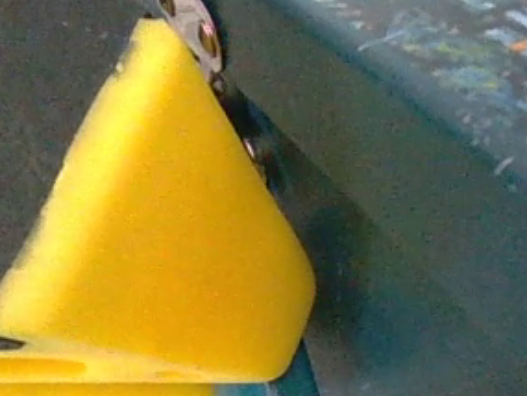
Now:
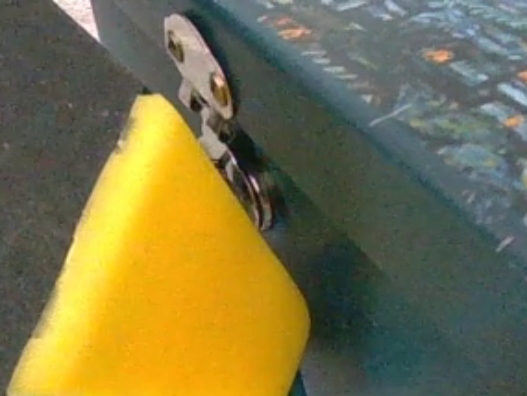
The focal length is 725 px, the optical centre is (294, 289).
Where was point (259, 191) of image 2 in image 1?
moved
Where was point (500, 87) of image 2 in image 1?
moved
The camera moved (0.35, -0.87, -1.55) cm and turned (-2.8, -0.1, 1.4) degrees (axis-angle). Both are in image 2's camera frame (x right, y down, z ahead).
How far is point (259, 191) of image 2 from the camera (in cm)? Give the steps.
Match in image 1: it moved, so can't triangulate
Depth ≈ 10.9 cm
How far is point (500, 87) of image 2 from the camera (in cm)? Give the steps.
Match in image 1: it moved, so can't triangulate
Depth ≈ 7.7 cm
